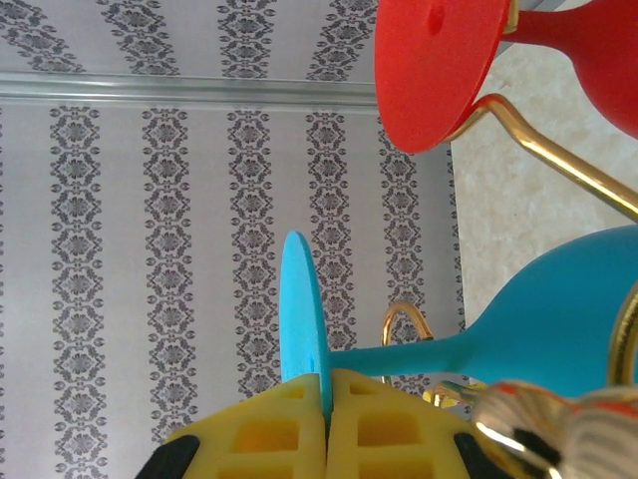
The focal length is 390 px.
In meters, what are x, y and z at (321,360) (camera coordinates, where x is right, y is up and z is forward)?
(0.000, -0.024, 0.079)

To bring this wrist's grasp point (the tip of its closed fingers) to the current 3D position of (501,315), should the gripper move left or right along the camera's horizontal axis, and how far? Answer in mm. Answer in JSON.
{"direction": "right", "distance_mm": 56}

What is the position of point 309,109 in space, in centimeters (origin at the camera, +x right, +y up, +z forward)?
(-1.7, 23.7, 69.2)

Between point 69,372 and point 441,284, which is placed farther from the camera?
point 441,284

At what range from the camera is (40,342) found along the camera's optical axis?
1.912ft

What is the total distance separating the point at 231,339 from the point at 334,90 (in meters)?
0.46

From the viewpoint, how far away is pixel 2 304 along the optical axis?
576 mm

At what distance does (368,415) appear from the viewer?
0.07 meters

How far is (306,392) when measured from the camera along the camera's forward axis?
0.259 feet

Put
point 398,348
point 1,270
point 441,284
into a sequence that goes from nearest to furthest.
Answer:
point 398,348 < point 1,270 < point 441,284

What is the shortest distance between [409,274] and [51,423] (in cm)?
61.7

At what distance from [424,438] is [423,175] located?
0.71 metres

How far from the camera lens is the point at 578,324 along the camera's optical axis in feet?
0.35

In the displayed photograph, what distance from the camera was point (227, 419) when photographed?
2.69 inches

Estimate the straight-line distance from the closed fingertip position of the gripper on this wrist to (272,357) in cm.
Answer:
58.6

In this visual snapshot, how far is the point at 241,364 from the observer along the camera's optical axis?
25.28 inches

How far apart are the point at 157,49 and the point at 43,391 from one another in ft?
1.73

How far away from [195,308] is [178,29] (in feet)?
1.33

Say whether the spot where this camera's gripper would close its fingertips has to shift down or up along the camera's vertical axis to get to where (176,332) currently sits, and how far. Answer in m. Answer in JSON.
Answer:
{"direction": "down", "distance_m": 0.107}

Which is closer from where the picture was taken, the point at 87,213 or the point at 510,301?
the point at 510,301

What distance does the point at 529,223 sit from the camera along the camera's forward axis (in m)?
0.49

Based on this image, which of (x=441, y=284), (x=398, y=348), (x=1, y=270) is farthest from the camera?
(x=441, y=284)

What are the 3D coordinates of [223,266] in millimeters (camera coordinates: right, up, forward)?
(-157, -38, 647)

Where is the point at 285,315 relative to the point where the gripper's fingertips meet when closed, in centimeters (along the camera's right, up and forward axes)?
(-1.2, 1.1, 4.0)

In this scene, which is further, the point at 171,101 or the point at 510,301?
the point at 171,101

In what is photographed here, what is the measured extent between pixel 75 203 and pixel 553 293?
0.67 meters

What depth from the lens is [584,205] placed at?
0.41 metres
